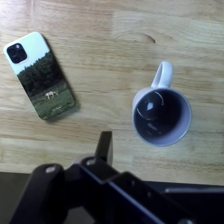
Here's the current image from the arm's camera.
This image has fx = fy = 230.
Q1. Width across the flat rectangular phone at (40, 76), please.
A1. The flat rectangular phone at (40, 76) has a width of 78mm.

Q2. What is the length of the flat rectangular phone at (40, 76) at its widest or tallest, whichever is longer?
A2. From one end to the other, the flat rectangular phone at (40, 76) is roughly 150mm.

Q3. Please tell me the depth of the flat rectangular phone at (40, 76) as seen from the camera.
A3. Measured from the camera, the flat rectangular phone at (40, 76) is 414mm away.

